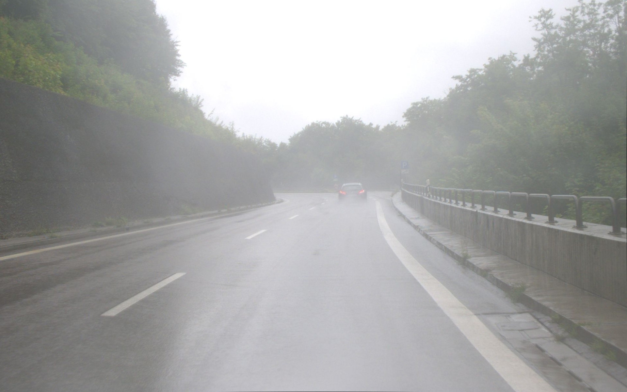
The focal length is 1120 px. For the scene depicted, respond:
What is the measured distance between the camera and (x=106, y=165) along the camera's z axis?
39.6 metres

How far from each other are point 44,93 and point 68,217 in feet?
15.8

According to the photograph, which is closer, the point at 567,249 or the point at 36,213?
the point at 567,249

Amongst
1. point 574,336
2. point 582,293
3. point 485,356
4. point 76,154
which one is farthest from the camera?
point 76,154

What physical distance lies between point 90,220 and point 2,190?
7.22m

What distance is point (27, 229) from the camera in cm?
2852

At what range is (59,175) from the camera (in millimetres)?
33020

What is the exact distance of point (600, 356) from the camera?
966cm

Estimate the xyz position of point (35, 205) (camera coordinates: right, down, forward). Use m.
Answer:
(-7.35, 0.36, 29.84)

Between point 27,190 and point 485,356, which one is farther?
point 27,190

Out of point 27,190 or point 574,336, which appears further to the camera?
point 27,190

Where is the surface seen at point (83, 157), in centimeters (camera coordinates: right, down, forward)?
(-750, -112, 3688)

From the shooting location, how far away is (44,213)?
100 feet

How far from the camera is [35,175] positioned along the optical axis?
30.9 metres

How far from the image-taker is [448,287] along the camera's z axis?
629 inches

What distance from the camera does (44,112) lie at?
113ft

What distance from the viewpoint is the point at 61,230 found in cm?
3110

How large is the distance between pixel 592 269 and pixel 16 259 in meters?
12.8

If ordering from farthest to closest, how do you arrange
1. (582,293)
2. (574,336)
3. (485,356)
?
(582,293) → (574,336) → (485,356)

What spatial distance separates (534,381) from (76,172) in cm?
2791

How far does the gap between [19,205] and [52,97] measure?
315 inches

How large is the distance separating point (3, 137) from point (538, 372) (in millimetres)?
22898

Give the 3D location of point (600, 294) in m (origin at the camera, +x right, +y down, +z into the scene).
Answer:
(3.37, 1.19, 13.07)
